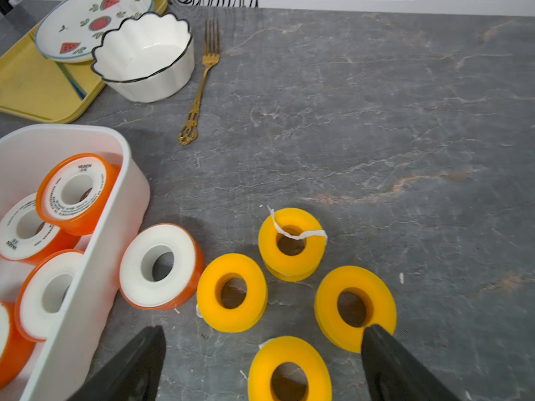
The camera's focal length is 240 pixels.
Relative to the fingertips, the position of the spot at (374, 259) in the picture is higher.
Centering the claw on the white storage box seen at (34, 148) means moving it 9.8 in to the left and 0.6 in up.
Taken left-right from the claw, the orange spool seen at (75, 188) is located 7.1 in to the left.
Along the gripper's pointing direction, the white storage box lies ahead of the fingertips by 7.6 in.
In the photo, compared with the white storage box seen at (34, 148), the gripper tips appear lower.
